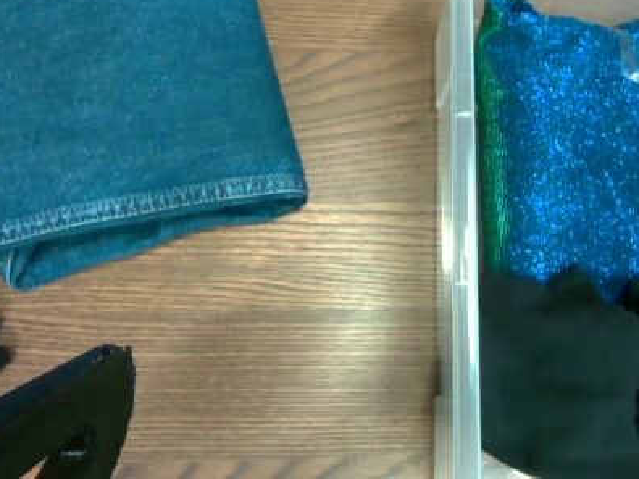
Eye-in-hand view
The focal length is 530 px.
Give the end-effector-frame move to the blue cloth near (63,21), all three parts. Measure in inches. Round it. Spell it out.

eight inches to the left, one inch up, ten inches forward

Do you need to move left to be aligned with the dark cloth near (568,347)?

no

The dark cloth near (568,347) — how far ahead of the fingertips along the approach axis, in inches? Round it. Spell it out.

seven inches

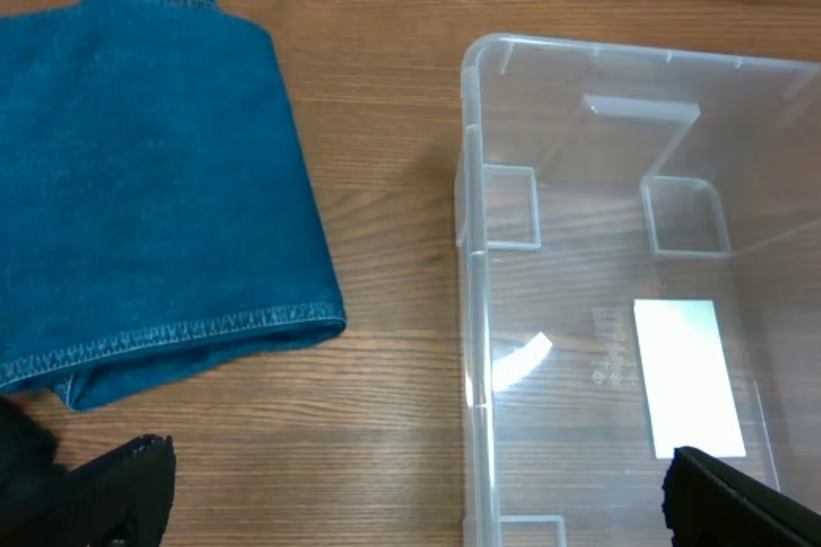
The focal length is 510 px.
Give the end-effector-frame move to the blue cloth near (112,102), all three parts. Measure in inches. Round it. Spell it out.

nine inches to the left, one inch up, twelve inches forward

